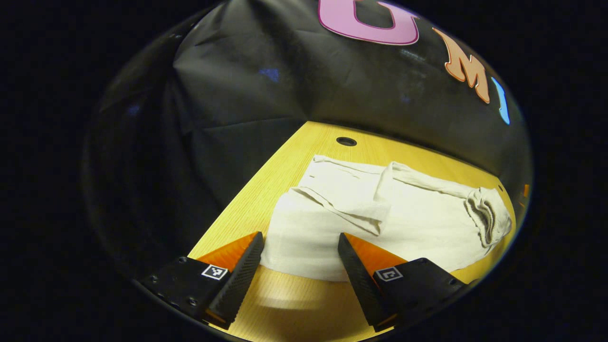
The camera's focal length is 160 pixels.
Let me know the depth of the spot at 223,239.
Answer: Roughly 12.5 cm from the viewpoint.
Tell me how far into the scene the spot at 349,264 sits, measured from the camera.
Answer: 9.3 cm, roughly.
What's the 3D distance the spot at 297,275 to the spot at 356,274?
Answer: Somewhere around 5.5 cm.
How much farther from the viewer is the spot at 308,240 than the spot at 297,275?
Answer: The spot at 308,240 sits 2.4 cm further back.
